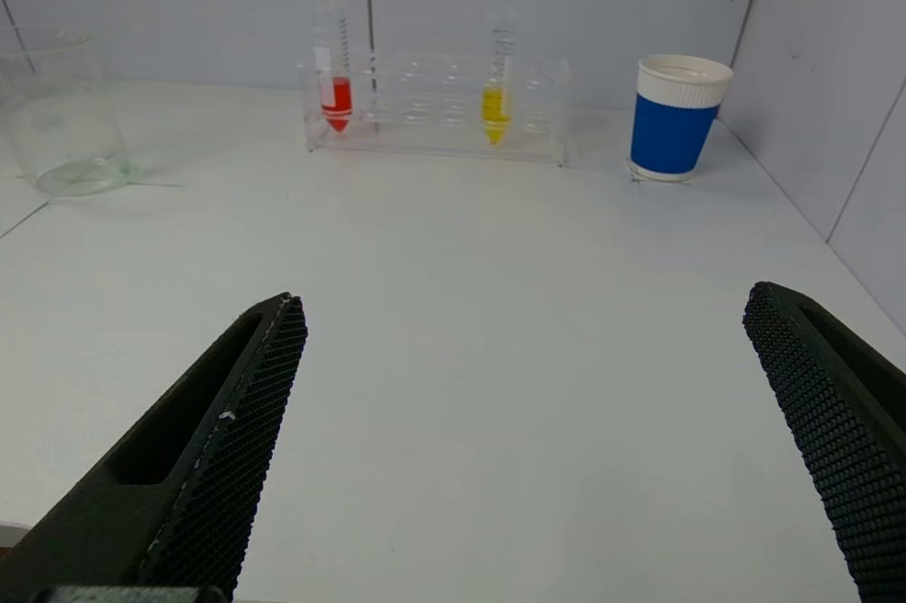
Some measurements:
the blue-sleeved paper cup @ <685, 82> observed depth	45.6 cm
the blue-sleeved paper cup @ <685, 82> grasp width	6.2 cm
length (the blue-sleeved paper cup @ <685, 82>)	11.0 cm
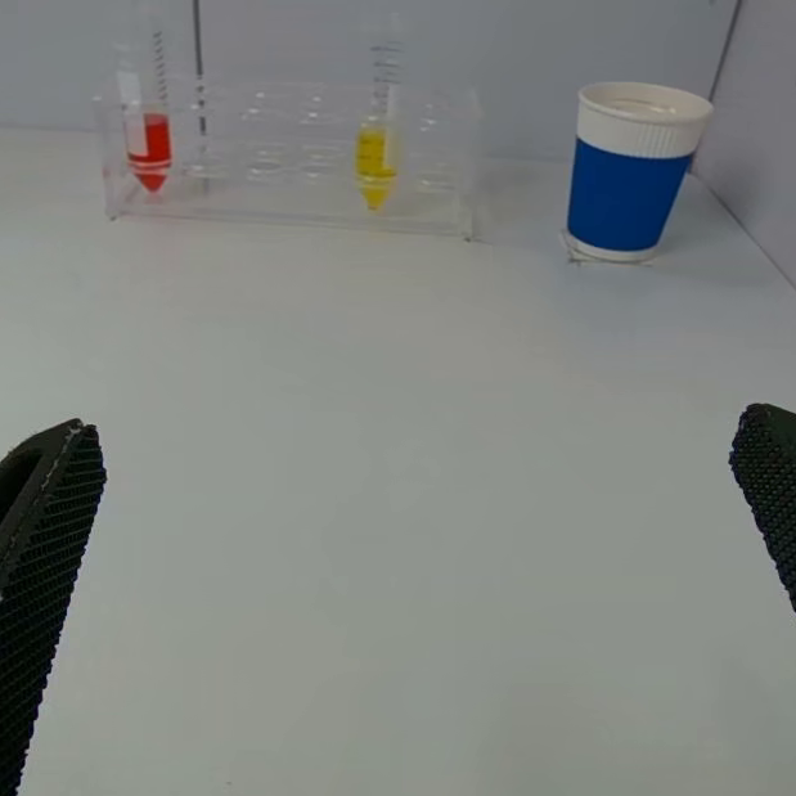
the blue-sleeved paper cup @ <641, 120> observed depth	45.9 cm
